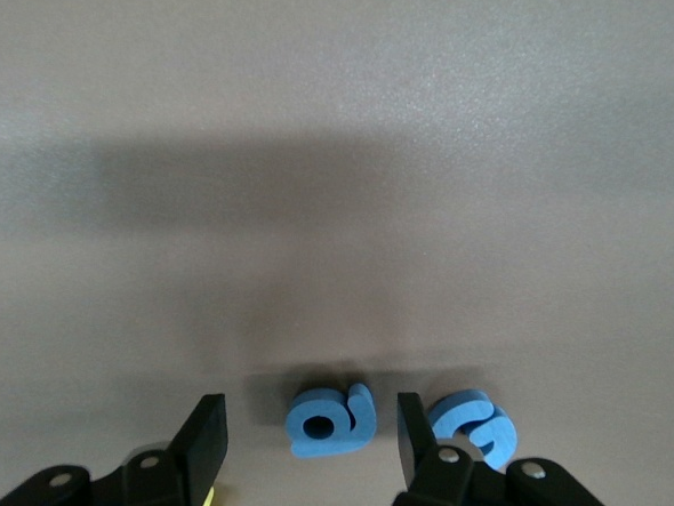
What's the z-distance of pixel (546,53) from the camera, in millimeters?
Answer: 135 millimeters.
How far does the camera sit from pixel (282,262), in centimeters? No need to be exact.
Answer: 15 centimeters.
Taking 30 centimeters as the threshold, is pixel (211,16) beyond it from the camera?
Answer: No.
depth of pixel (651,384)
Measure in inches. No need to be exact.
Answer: 6 inches.
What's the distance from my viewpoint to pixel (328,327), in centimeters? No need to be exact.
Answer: 16 centimeters.
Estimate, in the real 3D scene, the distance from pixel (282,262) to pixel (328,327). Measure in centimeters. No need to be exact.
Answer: 3 centimeters.
